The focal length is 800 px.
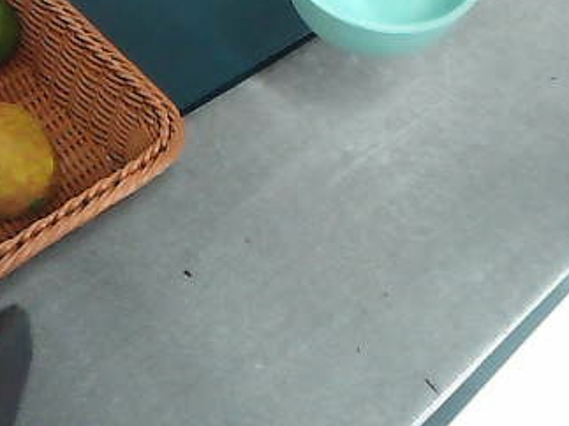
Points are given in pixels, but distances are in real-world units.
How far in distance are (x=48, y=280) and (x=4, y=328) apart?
1.254 feet

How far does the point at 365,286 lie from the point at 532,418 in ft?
0.397

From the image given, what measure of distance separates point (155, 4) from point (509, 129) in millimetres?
284

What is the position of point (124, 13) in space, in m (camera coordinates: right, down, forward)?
(-0.122, -0.151, 0.598)

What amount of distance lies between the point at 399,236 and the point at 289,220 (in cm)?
7.2

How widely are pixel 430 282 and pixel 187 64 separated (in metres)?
0.234

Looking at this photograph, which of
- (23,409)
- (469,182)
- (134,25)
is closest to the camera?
(23,409)

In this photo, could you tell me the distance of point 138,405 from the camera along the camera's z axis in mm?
453

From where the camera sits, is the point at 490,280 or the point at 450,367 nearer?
the point at 450,367

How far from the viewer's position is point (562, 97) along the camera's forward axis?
599 mm

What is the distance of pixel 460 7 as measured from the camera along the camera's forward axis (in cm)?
49.3

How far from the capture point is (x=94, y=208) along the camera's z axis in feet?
1.463

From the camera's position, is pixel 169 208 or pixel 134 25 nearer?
pixel 169 208

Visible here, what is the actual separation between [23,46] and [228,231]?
0.193m

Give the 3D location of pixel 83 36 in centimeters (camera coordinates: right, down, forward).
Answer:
(-12.7, -11.2, 50.2)

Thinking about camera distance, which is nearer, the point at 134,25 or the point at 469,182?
the point at 469,182

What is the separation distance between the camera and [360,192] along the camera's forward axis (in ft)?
1.759

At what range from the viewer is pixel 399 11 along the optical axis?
0.540m

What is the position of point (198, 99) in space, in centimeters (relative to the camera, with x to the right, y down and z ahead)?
(-6.1, -8.0, 56.2)

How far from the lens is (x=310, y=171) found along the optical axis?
1.778ft

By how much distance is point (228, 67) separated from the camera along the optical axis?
1.905ft

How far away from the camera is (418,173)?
1.802ft

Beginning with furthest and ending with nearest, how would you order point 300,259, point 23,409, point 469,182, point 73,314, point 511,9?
point 511,9, point 469,182, point 300,259, point 73,314, point 23,409
